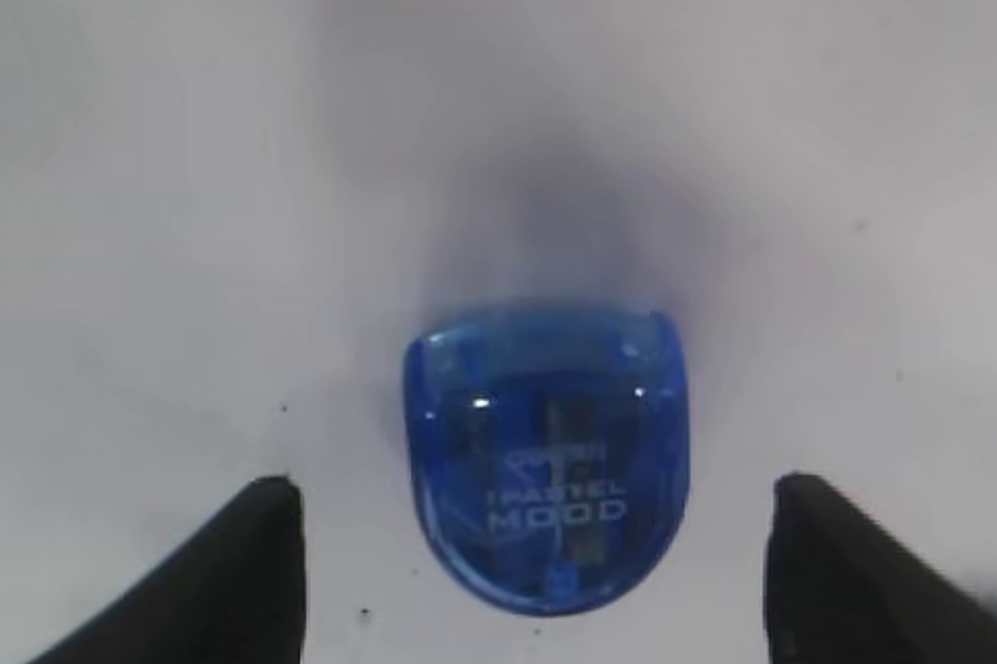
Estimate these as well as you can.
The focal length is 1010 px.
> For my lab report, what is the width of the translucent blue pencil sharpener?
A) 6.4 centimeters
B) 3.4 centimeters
B)
